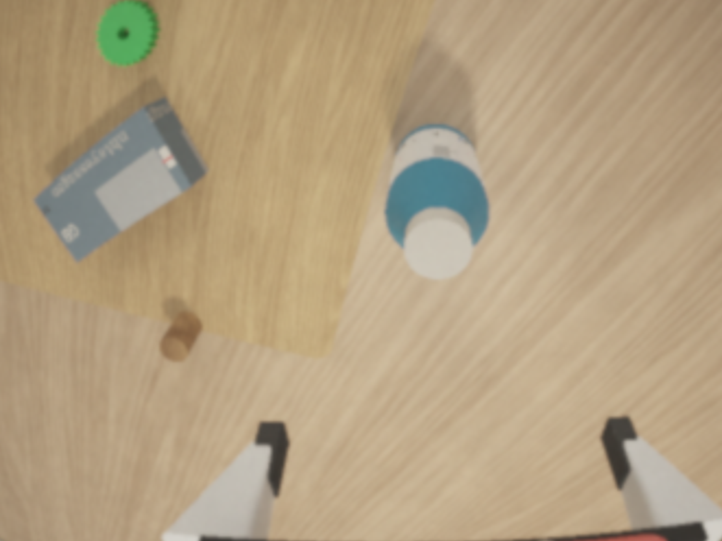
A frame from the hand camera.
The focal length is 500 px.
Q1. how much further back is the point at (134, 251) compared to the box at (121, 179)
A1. Depth difference is 6.8 cm.

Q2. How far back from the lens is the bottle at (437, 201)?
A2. Somewhere near 22.8 cm.

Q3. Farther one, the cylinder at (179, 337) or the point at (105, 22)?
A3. The cylinder at (179, 337) is more distant.

